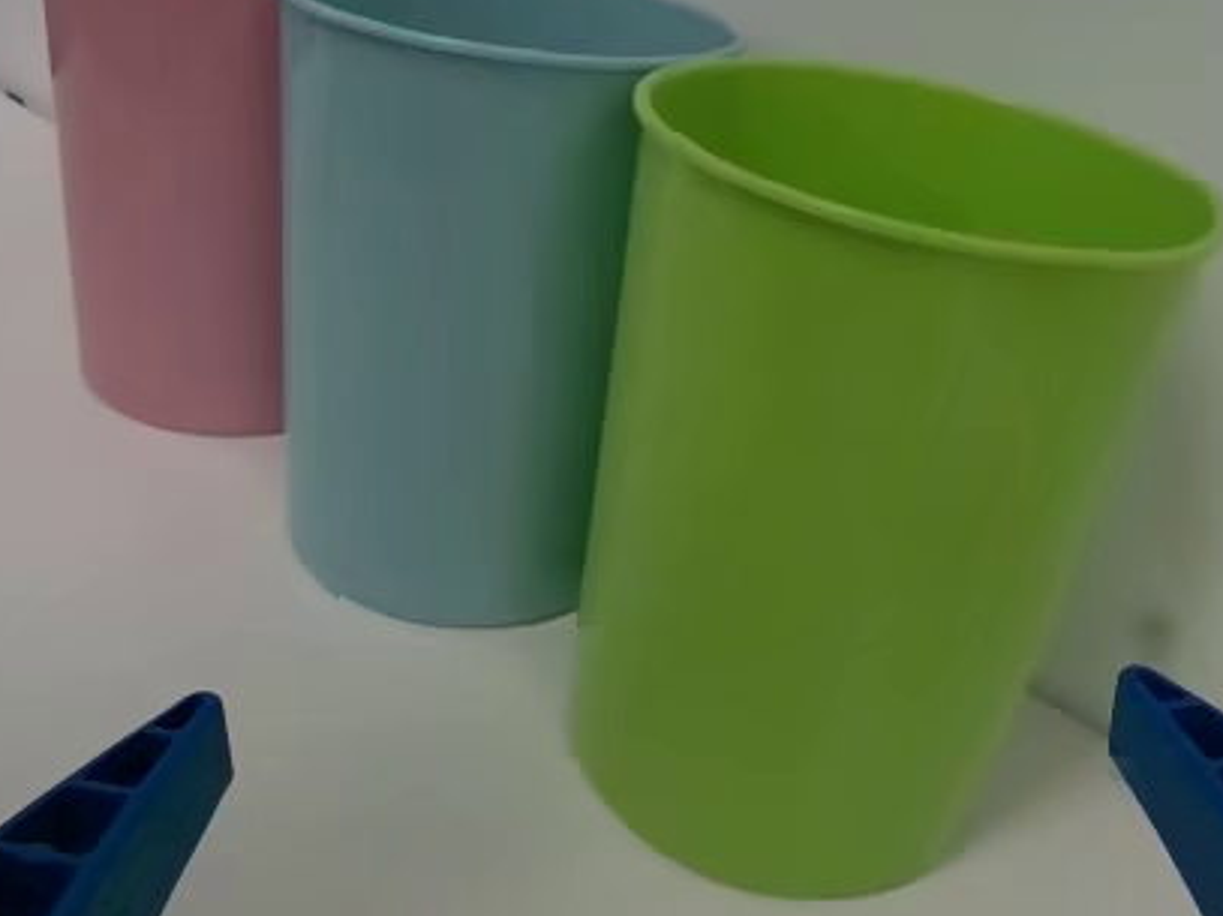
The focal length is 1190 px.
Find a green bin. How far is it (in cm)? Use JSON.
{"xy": [872, 479], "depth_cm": 29.3}
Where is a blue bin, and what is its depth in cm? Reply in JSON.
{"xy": [452, 286], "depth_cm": 38.4}
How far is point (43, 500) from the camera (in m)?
0.486
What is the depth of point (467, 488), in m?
0.423
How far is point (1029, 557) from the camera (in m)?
0.313
